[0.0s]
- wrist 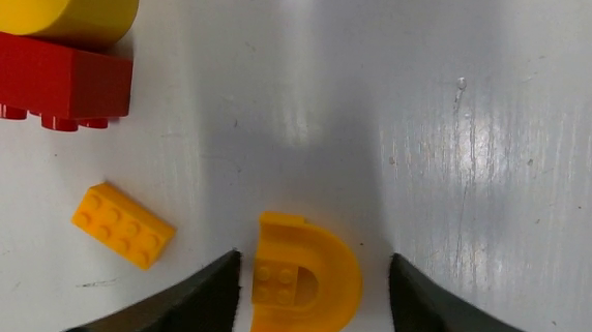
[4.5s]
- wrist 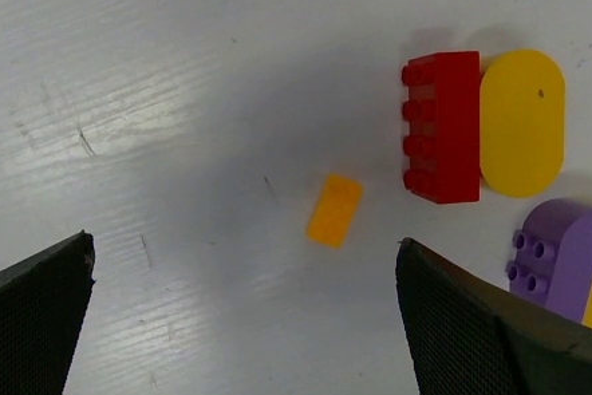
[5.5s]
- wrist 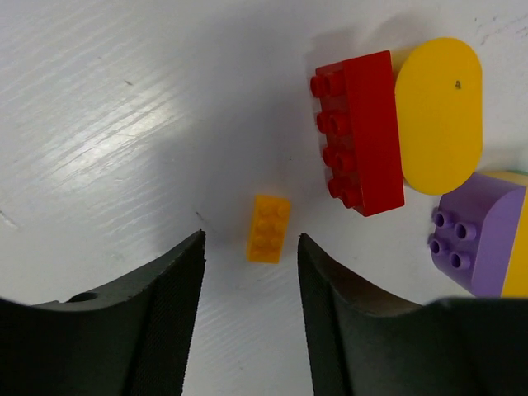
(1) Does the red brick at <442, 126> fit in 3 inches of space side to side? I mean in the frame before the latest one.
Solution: yep
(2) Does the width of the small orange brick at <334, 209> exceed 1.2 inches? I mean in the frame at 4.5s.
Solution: nope
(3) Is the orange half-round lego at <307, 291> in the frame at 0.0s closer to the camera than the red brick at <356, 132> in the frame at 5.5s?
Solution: nope
